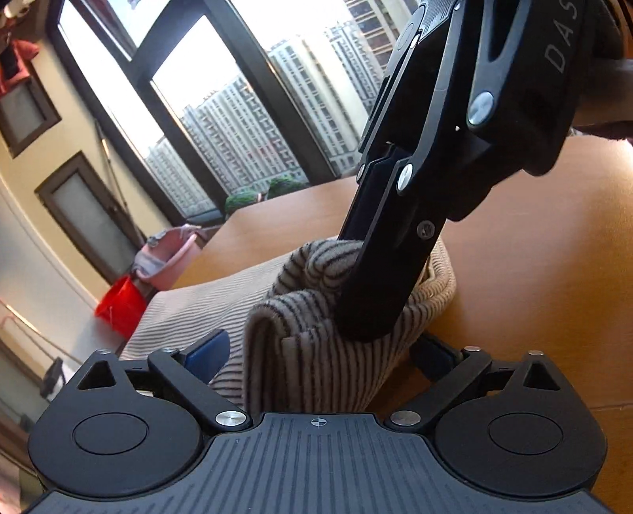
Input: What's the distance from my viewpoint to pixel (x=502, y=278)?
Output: Pixel (x=502, y=278) sits about 15.7cm away.
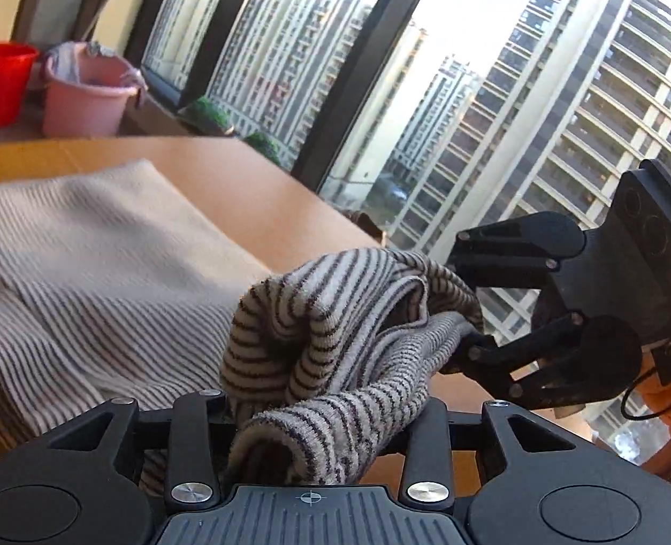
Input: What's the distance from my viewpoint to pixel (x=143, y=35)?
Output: Pixel (x=143, y=35) sits about 160.1cm away.
